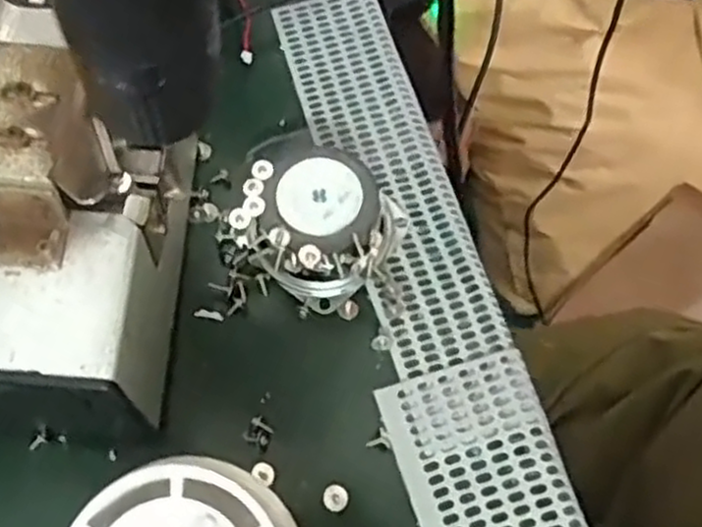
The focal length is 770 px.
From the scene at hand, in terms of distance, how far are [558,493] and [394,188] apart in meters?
0.128

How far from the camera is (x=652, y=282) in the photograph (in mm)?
984

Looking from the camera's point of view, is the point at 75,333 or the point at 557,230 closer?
the point at 75,333

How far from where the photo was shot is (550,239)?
939 mm

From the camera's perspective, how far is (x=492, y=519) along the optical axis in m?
0.267

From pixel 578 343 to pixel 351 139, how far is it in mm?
216

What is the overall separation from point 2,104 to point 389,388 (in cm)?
16.2

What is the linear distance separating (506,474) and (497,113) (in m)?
0.652

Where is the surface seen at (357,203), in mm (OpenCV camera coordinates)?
(2, -22, 279)

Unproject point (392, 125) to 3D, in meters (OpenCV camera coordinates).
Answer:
(0.017, -0.058, 0.324)

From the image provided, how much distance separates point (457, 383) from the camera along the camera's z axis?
283 mm

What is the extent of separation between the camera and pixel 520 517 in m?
0.267

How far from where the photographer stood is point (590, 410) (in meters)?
0.415

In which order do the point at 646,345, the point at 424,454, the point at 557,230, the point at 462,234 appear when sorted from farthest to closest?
1. the point at 557,230
2. the point at 646,345
3. the point at 462,234
4. the point at 424,454

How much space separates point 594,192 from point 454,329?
0.654 meters

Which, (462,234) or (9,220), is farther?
(462,234)

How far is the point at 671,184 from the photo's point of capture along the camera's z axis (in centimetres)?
88.7

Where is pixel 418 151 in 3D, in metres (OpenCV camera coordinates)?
(0.028, -0.046, 0.319)

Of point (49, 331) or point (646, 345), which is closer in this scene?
point (49, 331)

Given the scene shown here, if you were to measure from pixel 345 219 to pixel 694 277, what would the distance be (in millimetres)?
830

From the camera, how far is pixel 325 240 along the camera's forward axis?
27.2 centimetres

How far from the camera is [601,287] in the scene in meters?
0.976

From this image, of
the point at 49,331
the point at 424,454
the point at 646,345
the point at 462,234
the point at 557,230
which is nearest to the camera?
the point at 49,331
